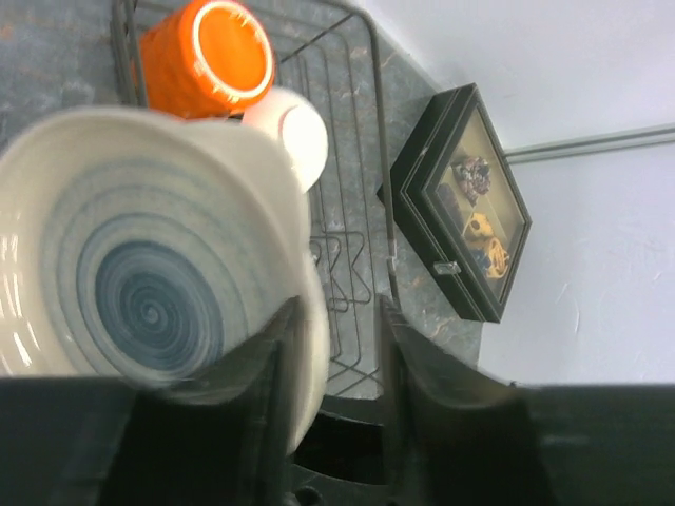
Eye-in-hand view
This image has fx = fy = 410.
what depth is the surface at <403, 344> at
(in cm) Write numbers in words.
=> ten centimetres
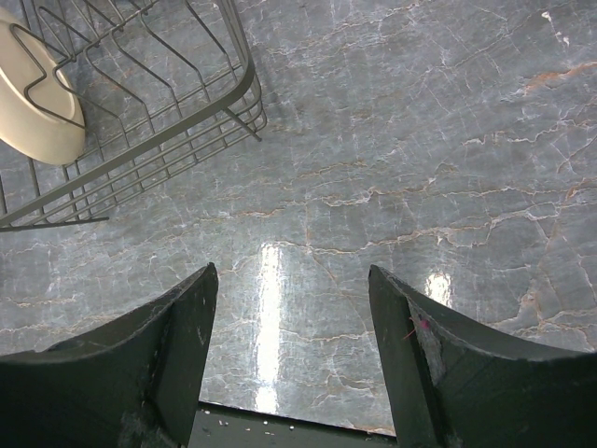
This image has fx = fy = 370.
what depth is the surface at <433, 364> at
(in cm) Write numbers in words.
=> eight centimetres
